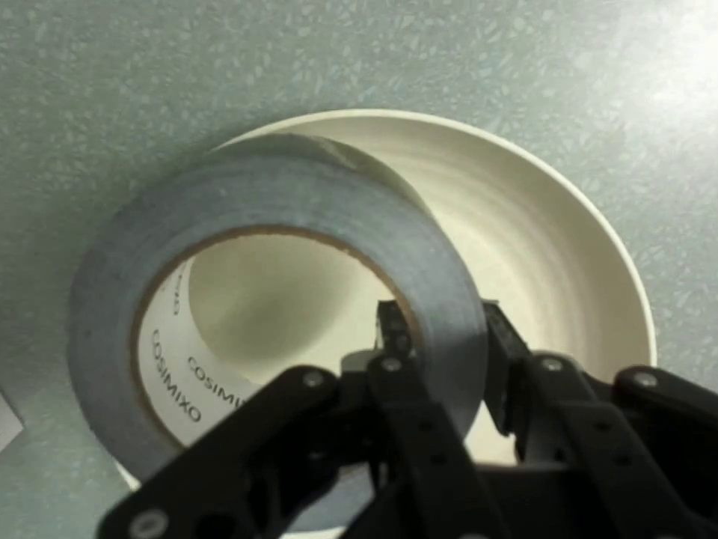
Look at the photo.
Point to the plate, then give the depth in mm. (573, 247), 234 millimeters
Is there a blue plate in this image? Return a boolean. False
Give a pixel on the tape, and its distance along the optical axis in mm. (273, 195), 132 millimeters
